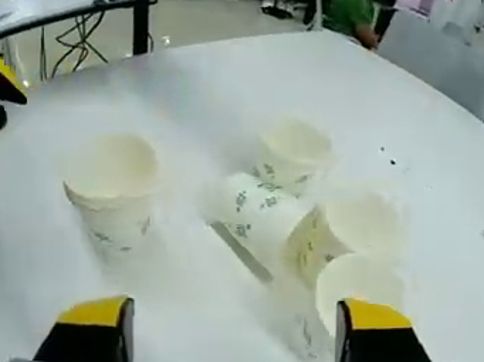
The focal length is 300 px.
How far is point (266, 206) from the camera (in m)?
0.25
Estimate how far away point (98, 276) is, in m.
0.23
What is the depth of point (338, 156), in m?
0.42
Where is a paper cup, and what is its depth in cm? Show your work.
Pixel: (295, 151)
Endpoints: (260, 140), (323, 170)
Apparent size = √((323 − 260)² + (170 − 140)²) = 70 px
Actual size ≈ 6.7 cm
Depth = focal length × actual size ÷ apparent size = 300 × 6.7 ÷ 70 = 28.7 cm
